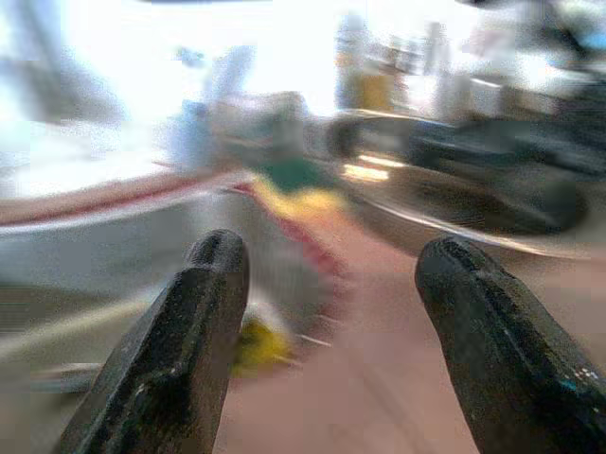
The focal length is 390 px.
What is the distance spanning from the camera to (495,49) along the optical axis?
0.65m

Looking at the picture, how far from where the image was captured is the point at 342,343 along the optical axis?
0.23m

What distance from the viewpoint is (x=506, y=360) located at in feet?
0.21

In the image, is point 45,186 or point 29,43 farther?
point 45,186

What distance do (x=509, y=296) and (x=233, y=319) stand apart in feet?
0.19

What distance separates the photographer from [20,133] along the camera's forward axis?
0.46 meters

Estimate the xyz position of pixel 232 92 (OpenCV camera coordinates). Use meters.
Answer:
(-0.105, -0.190, 0.546)

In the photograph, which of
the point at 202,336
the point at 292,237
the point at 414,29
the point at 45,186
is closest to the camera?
the point at 202,336

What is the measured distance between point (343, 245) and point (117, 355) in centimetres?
27.4

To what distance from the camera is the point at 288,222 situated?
0.38m

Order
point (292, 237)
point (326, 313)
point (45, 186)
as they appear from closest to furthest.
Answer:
1. point (326, 313)
2. point (292, 237)
3. point (45, 186)

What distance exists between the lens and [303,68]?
0.50m

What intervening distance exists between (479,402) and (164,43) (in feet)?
1.77

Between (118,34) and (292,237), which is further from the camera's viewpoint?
(118,34)

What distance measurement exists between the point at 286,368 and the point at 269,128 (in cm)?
32.5

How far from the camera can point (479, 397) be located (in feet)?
0.24

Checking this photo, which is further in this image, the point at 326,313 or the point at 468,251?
the point at 326,313

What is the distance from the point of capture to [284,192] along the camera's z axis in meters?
0.39

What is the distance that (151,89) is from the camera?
0.50 metres

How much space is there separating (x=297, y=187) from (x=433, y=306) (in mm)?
303

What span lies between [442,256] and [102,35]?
1.691ft

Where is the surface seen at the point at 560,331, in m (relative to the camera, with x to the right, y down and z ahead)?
(0.043, 0.018, 0.064)

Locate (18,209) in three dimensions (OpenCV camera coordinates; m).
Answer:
(-0.354, -0.019, 0.467)
